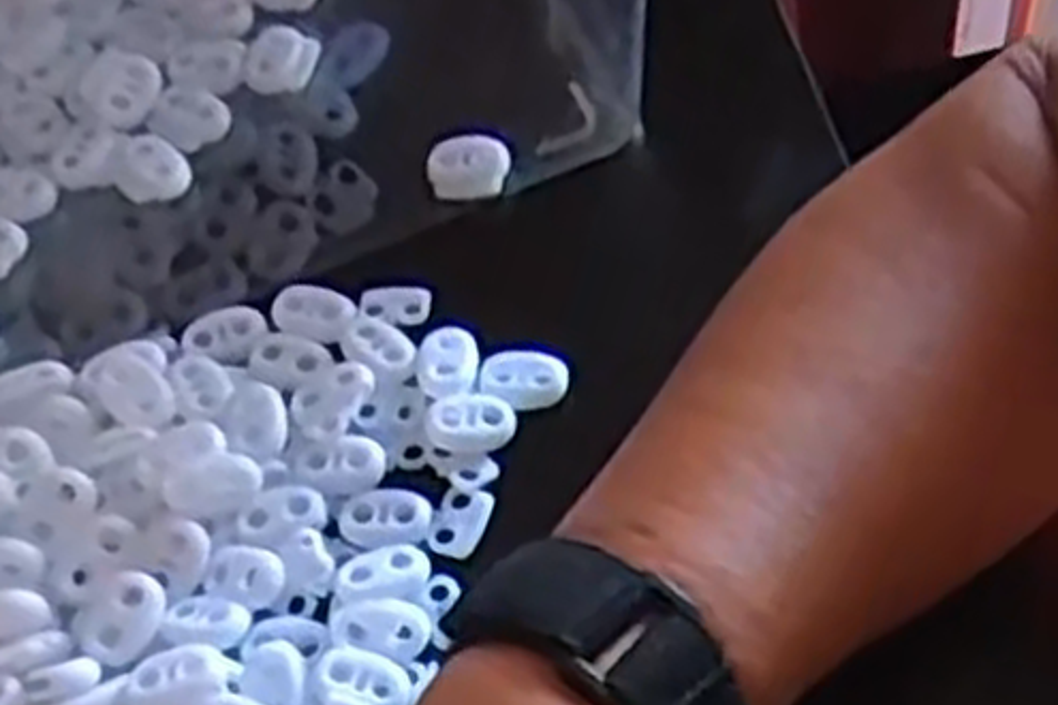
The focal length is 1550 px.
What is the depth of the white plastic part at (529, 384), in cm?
40.3
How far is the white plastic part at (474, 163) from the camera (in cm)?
43.1
